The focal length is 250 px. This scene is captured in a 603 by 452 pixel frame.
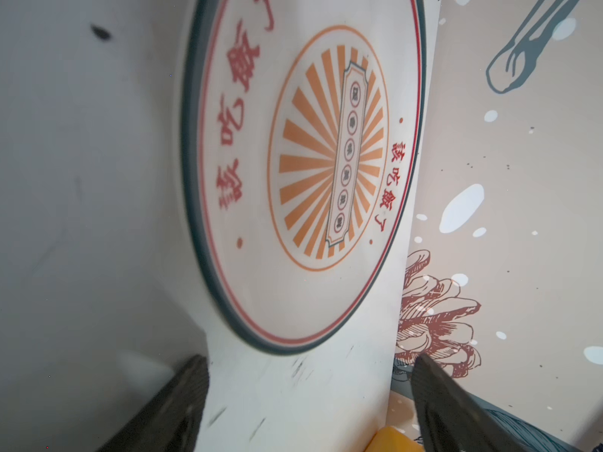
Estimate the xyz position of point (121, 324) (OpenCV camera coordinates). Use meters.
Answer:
(-0.049, 0.025, 0.072)

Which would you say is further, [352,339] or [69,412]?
[352,339]

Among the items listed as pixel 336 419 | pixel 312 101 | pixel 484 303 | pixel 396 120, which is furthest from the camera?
pixel 484 303

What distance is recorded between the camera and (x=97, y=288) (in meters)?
0.065

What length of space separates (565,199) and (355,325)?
22.1 cm

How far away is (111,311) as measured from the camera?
6.9cm

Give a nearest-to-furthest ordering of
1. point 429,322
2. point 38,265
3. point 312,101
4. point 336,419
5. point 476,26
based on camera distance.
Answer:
point 38,265
point 312,101
point 476,26
point 336,419
point 429,322

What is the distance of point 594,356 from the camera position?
26.5 centimetres

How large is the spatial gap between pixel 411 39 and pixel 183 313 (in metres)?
0.198

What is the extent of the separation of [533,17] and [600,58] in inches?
2.17

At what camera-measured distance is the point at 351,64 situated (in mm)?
122

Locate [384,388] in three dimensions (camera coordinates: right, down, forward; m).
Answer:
(0.134, 0.244, 0.411)

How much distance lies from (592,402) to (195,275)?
1.490 ft

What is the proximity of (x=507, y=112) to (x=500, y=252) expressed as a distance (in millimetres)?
139

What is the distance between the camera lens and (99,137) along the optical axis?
5.8 cm

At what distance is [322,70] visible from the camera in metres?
0.107

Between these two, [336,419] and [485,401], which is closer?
[336,419]

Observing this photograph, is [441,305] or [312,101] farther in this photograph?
[441,305]

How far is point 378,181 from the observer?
0.182m

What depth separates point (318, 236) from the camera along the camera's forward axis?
136 mm

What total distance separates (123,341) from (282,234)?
6.3 cm

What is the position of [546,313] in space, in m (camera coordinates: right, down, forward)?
(0.272, 0.091, 0.276)

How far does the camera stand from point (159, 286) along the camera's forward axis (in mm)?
78
